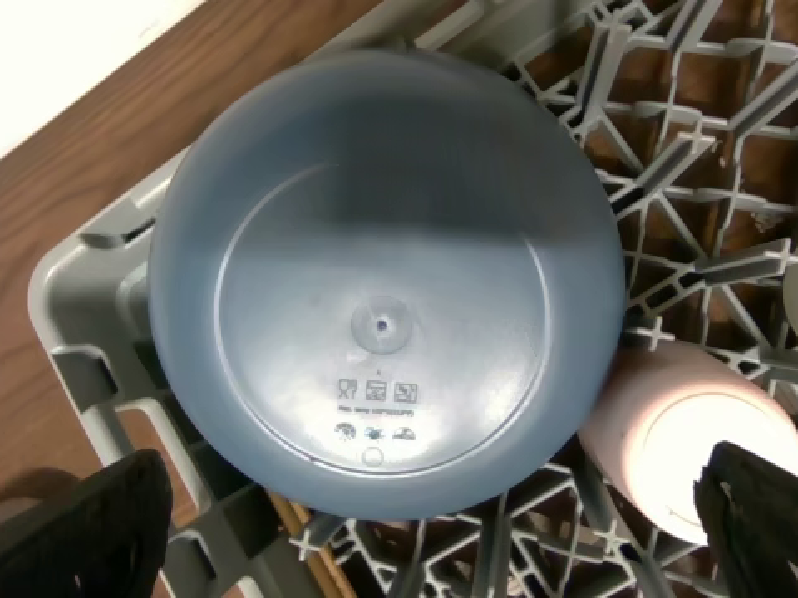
- If I wanted my jaws lined up with the white cup seen at (680, 404), how far would I slide sideways? [m] Return JSON. Count right as positive.
- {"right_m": 0.084}
- how far do the fingers have to go forward to get to the white cup seen at (680, 404)
[m] Return JSON.
- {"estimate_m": 0.076}
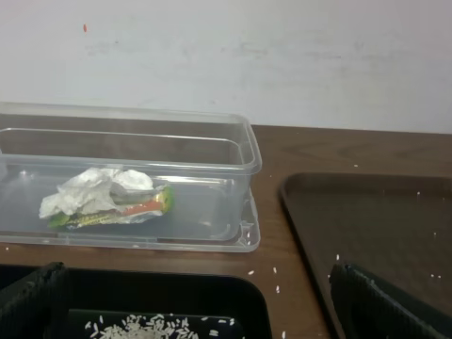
- If I wanted my jaws lined up with the black tray seen at (410, 226), how far would I slide sideways? [m] Return JSON. Positive means right.
- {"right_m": 0.253}
- how far do the fingers have to go forward to get to the black tray seen at (410, 226)
[m] Return JSON.
- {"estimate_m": 0.228}
